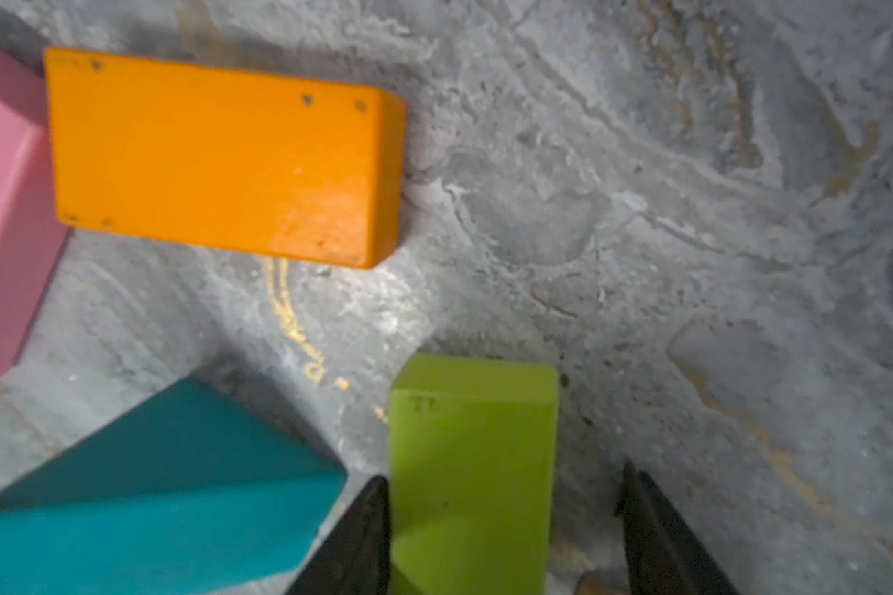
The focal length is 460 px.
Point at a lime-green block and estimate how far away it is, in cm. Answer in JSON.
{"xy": [471, 463], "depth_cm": 7.7}
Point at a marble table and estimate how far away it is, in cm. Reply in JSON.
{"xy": [729, 123], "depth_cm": 8.4}
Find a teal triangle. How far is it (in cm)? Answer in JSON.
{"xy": [144, 501], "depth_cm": 7.4}
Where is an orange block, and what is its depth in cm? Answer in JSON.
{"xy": [220, 157], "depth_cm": 7.8}
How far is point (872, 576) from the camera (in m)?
0.095
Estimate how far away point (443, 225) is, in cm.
9.0
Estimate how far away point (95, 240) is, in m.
0.094
